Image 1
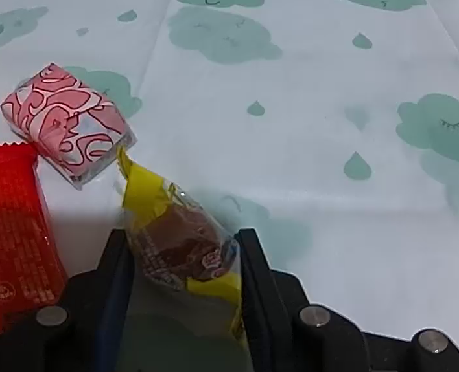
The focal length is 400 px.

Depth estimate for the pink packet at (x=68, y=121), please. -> around 13.6 centimetres
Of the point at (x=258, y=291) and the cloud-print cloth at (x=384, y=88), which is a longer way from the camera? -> the cloud-print cloth at (x=384, y=88)
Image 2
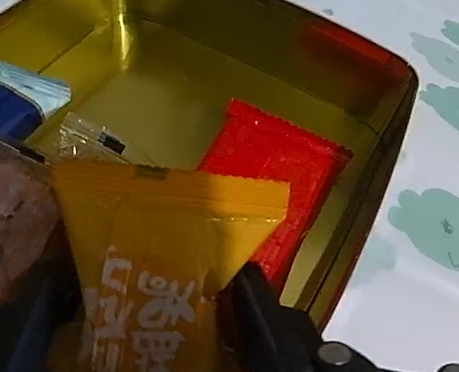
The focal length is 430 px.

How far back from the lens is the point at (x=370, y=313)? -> around 16.7 centimetres
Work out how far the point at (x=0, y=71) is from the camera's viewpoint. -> around 15.3 centimetres
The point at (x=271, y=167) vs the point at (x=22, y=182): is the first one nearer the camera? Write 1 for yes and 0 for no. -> 0
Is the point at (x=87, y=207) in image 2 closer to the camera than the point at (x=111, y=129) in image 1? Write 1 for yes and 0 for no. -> 1
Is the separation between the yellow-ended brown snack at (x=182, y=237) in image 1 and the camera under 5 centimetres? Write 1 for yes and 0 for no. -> 0
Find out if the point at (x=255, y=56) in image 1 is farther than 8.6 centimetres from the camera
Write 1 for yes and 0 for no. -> 1
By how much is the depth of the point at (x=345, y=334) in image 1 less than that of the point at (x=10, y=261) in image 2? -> 3.6 centimetres
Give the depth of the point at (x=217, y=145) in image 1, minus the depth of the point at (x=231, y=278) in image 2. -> 5.4 centimetres
